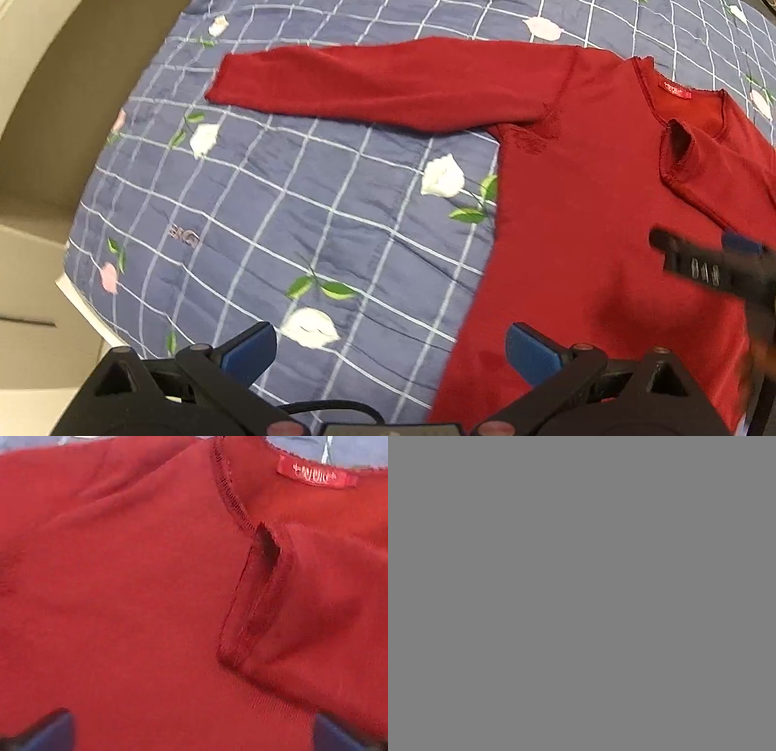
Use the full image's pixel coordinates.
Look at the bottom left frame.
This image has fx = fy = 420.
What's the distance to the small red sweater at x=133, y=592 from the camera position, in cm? About 23 cm
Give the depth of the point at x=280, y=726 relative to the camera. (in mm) About 190 mm
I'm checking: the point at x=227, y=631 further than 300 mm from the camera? No
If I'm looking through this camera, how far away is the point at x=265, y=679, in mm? About 200 mm
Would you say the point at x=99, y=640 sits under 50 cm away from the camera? Yes
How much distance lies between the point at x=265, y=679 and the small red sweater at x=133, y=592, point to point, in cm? About 9 cm
